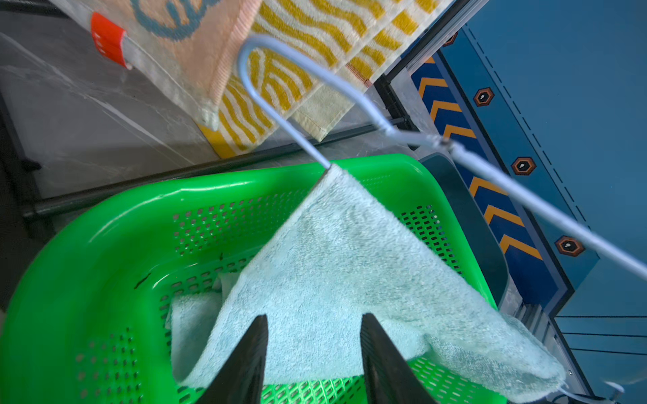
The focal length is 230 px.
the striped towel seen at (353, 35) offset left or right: Right: 1in
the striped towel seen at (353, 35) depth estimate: 7in
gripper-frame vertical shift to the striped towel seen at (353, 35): Up: 4in
